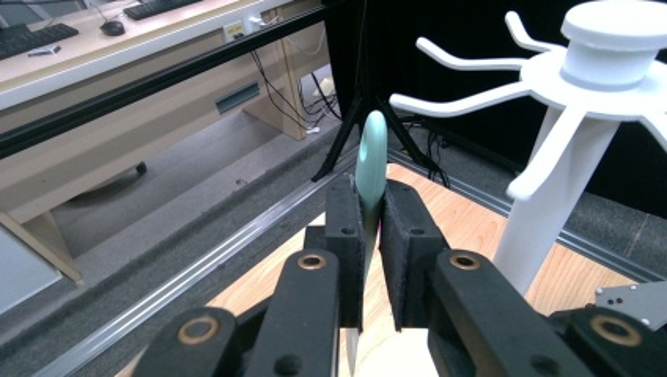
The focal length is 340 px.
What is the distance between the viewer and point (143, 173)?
1774mm

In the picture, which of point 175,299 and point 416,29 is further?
point 416,29

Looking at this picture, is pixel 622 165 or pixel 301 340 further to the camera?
pixel 622 165

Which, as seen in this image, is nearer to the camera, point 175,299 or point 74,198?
point 175,299

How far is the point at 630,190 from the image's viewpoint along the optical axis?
1.143 meters

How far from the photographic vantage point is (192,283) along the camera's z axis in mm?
1264

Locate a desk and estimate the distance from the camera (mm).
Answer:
(95, 47), 1057 mm

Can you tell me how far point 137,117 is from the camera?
4.026 ft

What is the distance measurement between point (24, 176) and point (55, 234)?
18.46 inches

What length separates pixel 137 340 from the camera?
1135 mm

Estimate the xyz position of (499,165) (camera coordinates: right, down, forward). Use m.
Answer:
(0.772, -0.102, 1.564)

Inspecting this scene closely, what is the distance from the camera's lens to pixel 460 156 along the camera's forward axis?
5.407 ft

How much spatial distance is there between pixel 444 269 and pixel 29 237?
1.503 metres

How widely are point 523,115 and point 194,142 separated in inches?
64.80

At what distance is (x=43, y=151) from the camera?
107.8cm

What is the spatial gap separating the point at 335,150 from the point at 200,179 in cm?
70.0

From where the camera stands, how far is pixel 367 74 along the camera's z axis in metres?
1.336

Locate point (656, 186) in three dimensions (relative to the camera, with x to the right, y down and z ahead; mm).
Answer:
(1034, -5, 1076)
